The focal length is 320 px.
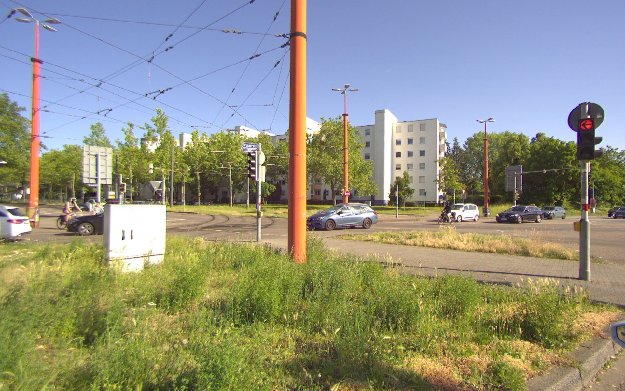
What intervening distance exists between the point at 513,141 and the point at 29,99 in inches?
3339

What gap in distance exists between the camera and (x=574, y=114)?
680cm

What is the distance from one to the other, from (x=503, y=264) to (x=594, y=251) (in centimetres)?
462

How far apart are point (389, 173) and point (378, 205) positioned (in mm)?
13481

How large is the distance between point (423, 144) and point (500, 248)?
6411 centimetres

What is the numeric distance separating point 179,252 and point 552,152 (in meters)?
68.3

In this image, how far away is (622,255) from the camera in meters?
9.42

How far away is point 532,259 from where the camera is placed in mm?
8412

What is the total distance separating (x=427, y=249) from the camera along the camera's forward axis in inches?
402

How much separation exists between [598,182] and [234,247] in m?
76.6

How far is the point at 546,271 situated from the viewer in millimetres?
6949

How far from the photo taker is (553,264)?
7.86 metres

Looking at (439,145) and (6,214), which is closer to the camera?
(6,214)

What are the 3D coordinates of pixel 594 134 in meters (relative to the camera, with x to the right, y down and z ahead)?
(5.79, -1.25, 6.64)

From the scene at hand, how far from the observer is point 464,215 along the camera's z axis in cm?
3016

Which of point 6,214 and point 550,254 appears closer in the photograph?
point 550,254

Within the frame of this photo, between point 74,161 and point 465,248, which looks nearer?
point 465,248

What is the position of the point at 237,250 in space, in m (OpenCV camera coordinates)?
(-1.88, 1.24, 7.81)

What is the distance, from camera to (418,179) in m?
71.0

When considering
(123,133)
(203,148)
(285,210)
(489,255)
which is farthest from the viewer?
(203,148)

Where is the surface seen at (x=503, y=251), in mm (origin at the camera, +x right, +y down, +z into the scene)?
(5906, 1600, 10025)

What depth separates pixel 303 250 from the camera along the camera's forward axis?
24.9 feet

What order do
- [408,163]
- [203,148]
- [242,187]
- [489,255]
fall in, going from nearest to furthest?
1. [489,255]
2. [203,148]
3. [408,163]
4. [242,187]
